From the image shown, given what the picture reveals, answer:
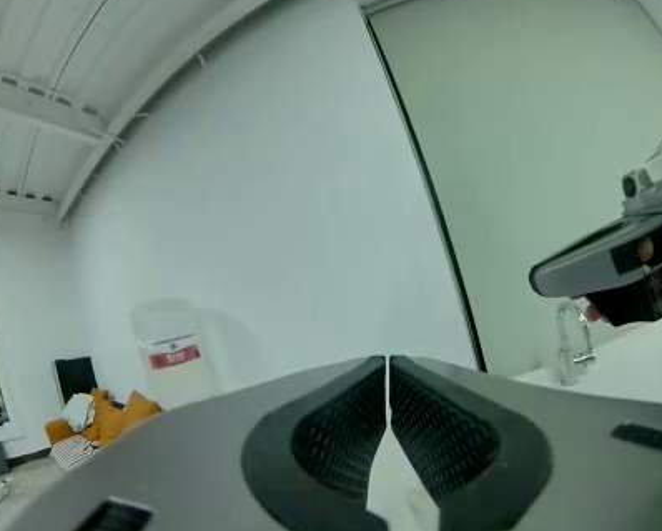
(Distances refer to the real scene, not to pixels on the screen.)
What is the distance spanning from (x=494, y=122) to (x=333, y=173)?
2.146ft

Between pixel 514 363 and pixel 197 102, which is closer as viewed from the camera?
pixel 514 363

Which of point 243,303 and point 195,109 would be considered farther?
point 195,109

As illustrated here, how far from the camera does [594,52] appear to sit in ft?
1.551

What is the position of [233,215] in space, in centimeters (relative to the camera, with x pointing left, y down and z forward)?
(42.2, -20.7, 107.2)

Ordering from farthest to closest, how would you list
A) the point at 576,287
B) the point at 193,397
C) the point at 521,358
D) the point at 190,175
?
the point at 190,175
the point at 193,397
the point at 521,358
the point at 576,287

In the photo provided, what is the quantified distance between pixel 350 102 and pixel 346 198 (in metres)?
0.382

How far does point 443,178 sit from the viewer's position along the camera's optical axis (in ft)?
2.707

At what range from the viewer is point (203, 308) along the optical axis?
116.4 centimetres

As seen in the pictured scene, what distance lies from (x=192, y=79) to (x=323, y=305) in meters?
1.659

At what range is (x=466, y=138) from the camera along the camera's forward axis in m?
0.779

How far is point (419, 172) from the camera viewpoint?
719 millimetres

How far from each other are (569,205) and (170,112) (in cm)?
222.5

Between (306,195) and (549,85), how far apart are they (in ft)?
3.549

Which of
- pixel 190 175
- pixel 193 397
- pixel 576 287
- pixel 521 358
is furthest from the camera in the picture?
pixel 190 175

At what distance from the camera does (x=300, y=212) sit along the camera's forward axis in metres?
0.915

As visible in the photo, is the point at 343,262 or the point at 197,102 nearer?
the point at 343,262

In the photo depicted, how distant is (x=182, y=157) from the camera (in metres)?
1.293

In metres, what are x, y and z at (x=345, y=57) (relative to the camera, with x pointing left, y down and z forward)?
(-0.019, -0.849, 0.841)

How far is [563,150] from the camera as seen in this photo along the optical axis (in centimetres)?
61.1

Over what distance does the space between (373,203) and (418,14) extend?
1.065m

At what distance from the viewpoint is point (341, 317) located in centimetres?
84.2

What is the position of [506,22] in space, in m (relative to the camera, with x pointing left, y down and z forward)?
(-0.736, -1.112, 0.648)
